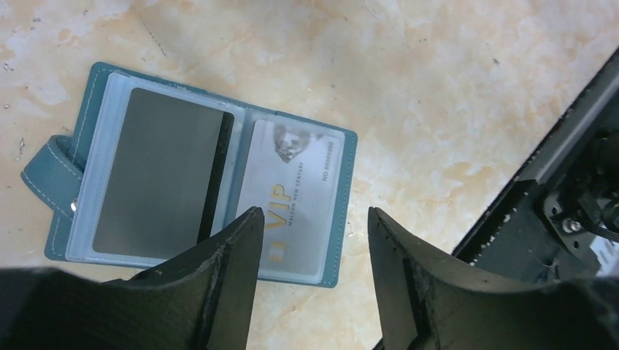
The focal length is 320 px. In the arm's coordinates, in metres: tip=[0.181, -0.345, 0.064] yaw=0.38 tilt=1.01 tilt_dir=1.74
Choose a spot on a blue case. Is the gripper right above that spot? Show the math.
Blue case: pixel (52, 174)
Where the gripper would land: (293, 214)
Offset right in the image ≈ -0.120 m
Offset up in the image ≈ 0.019 m
Image right, in the arm's axes = (cos(yaw), sin(yaw)) = (cos(0.38), sin(0.38)) = (0.929, 0.371)
Image up, in the arm's axes = (-sin(yaw), cos(yaw)) = (-0.371, 0.929)
Move = offset right × image right + offset up × image up = -0.120 × (0.929, 0.371) + 0.019 × (-0.371, 0.929) = (-0.119, -0.027) m
New position = tip + move = (0.181, -0.345) + (-0.119, -0.027) = (0.062, -0.372) m
Distance to move = √((-0.119)² + (-0.027)²) = 0.122 m
Lined up (within 0.02 m)? 0.122 ≥ 0.02, so no
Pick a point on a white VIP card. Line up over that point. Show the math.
White VIP card: pixel (293, 167)
Where the gripper would land: (293, 214)
Offset right in the image ≈ -0.001 m
Offset up in the image ≈ 0.028 m
Image right, in the arm's axes = (cos(yaw), sin(yaw)) = (cos(0.38), sin(0.38)) = (0.929, 0.371)
Image up, in the arm's axes = (-sin(yaw), cos(yaw)) = (-0.371, 0.929)
Move = offset right × image right + offset up × image up = -0.001 × (0.929, 0.371) + 0.028 × (-0.371, 0.929) = (-0.011, 0.026) m
New position = tip + move = (0.181, -0.345) + (-0.011, 0.026) = (0.170, -0.319) m
Distance to move = √((-0.011)² + 0.026²) = 0.028 m
Lined up before moving (within 0.02 m)? 0.028 ≥ 0.02, so no
